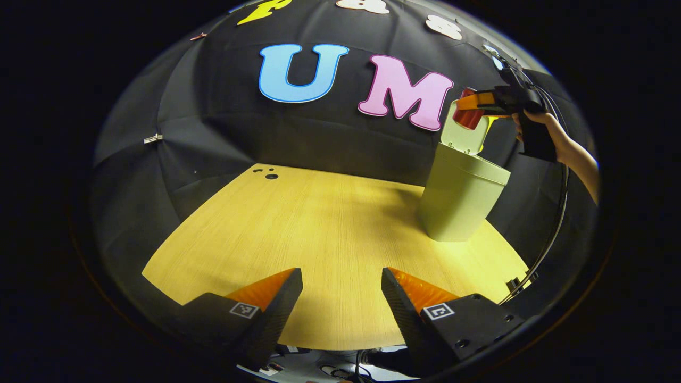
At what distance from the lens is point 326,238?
412 mm

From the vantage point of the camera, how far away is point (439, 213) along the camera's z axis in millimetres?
432

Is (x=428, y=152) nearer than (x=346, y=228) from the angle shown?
No

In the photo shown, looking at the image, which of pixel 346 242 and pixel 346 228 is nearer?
pixel 346 242

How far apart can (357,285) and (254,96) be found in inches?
30.35

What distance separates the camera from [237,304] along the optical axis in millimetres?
69

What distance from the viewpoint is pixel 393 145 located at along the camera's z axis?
63.6cm

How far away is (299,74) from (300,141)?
317 mm

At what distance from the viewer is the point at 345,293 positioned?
0.274 metres

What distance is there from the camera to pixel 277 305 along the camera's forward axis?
8.6cm

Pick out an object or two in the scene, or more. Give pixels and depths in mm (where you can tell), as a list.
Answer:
- bin (462,197): 354 mm
- cable (553,234)
- raised lid (464,135): 426 mm

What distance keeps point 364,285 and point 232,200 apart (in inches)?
18.89

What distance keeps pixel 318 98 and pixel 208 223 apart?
1.934ft

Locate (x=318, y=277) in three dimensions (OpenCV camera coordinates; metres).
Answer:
(-0.043, 0.182, 0.301)

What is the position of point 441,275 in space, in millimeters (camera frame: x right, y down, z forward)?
(244, 216, 317)

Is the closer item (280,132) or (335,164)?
(280,132)

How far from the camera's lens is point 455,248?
0.422 metres

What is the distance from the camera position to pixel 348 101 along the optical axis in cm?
53.9
